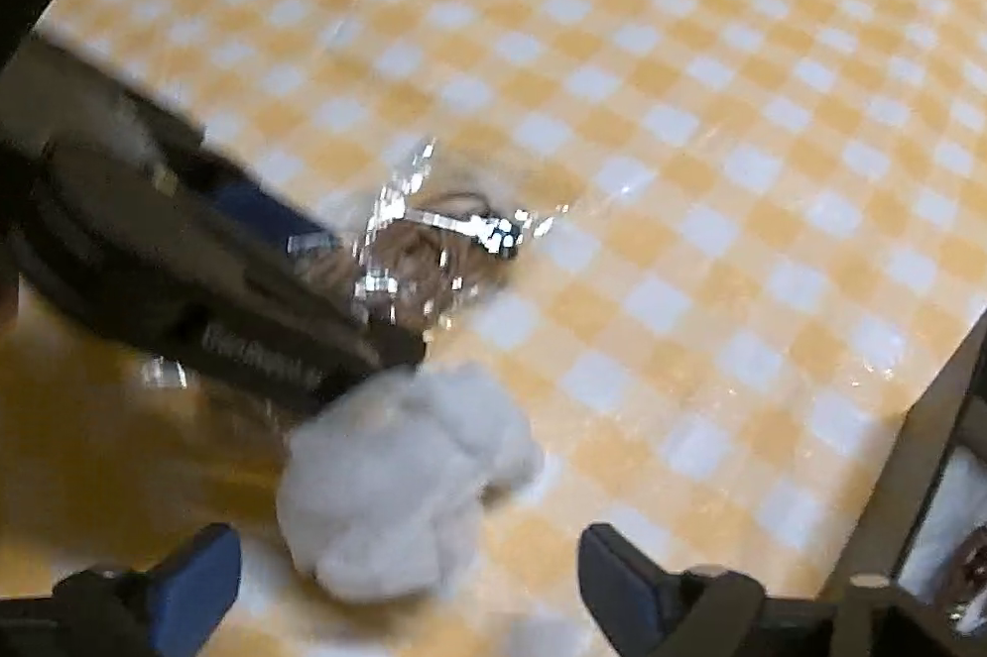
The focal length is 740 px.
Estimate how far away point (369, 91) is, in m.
0.313
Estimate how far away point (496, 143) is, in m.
0.291
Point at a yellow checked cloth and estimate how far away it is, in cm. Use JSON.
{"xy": [832, 115], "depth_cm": 28.2}
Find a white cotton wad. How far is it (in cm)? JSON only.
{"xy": [386, 482], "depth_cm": 16.6}
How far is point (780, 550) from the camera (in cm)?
20.3
